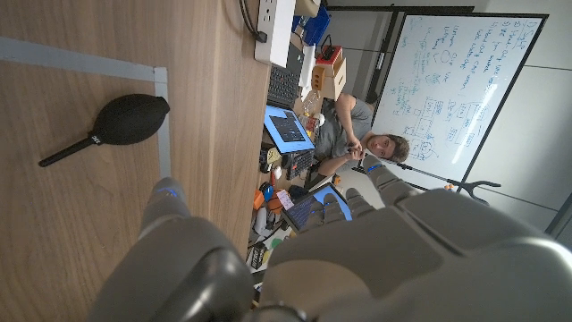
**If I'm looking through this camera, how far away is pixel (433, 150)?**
161.0 centimetres.

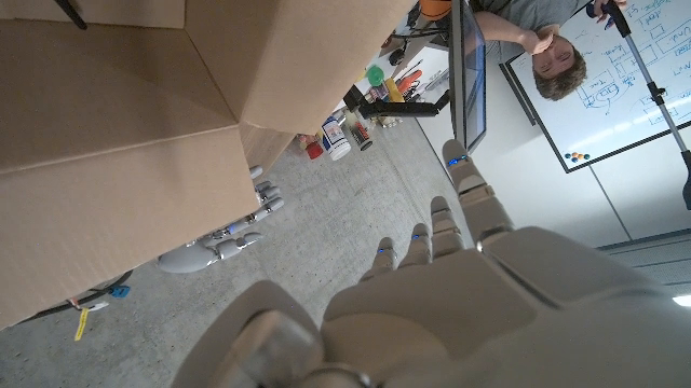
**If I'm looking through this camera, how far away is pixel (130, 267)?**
23.1 centimetres.

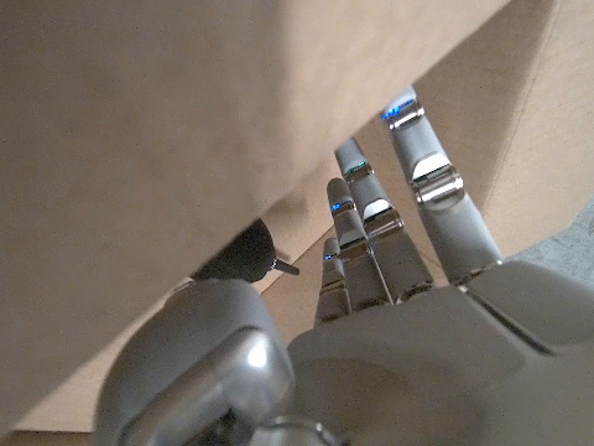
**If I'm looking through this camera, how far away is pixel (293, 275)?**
28.3 centimetres.

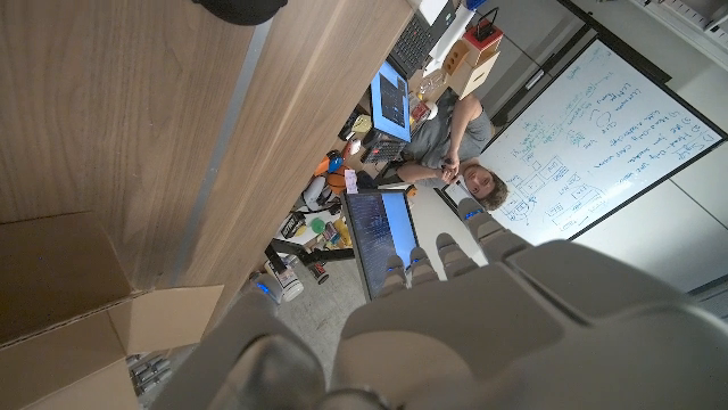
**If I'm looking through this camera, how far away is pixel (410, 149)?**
152.8 centimetres.

